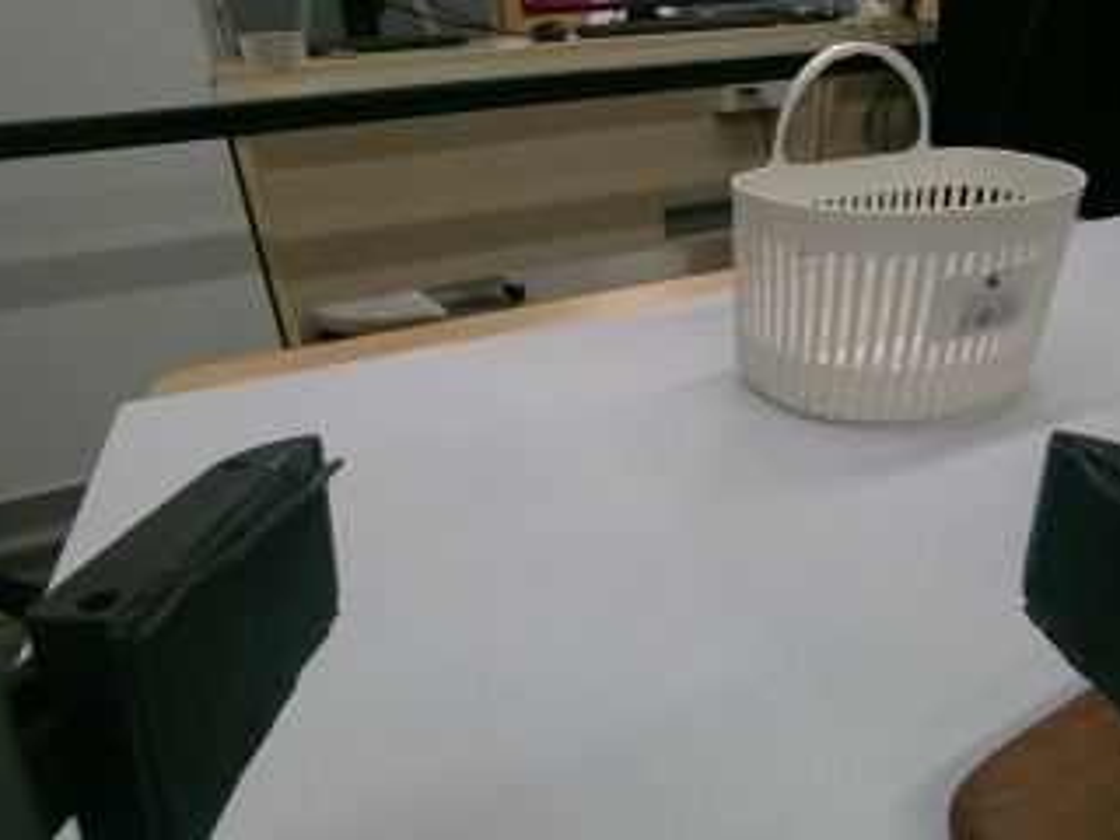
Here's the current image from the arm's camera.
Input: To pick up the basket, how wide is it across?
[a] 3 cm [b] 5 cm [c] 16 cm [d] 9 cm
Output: c
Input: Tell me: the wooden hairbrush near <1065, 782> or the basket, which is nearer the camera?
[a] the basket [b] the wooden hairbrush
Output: b
